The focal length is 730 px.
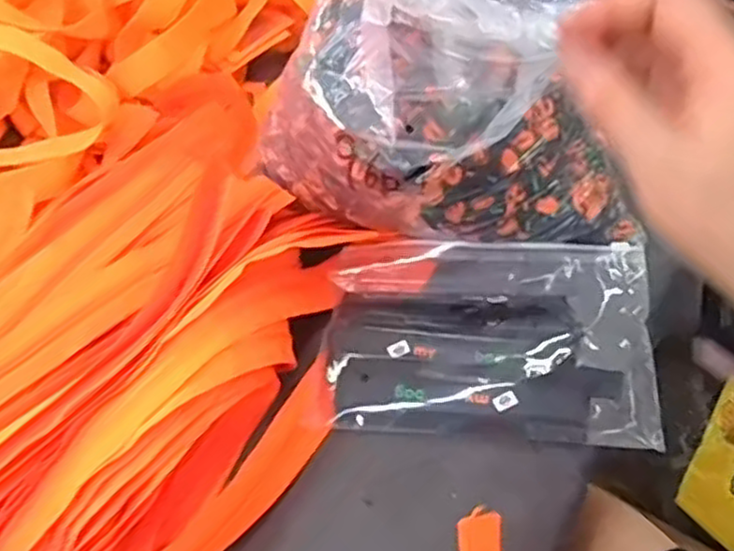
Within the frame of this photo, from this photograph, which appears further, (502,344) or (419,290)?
(419,290)

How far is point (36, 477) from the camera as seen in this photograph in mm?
369

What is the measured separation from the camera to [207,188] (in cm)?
44.8

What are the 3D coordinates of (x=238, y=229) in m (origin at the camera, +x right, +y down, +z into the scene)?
(-0.076, -0.028, 0.439)

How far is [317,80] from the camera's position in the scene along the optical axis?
1.392 ft

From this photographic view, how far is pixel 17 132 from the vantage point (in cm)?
61.8

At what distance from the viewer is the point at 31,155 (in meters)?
0.554

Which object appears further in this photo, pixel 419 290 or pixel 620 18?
pixel 419 290

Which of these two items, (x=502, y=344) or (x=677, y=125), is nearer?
(x=677, y=125)

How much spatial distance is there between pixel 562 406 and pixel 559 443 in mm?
22

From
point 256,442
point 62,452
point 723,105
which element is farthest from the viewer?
point 256,442

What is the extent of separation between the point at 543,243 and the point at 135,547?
29.2cm

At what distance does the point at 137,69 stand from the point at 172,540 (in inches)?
14.44

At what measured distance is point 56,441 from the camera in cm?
37.6

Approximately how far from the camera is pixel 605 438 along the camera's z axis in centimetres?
39.2

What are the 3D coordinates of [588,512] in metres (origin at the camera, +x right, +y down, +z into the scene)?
(0.167, 0.178, 0.544)

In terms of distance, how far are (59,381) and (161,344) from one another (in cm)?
5.8

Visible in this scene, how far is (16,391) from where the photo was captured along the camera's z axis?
399 millimetres

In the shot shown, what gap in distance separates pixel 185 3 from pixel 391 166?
0.966 feet

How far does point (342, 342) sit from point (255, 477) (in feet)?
0.299

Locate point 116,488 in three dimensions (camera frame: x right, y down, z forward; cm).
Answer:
(-11.9, 10.1, 35.3)

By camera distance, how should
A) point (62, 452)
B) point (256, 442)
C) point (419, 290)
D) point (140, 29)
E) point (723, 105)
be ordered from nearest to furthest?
point (723, 105)
point (62, 452)
point (256, 442)
point (419, 290)
point (140, 29)

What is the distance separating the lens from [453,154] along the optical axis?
0.380m
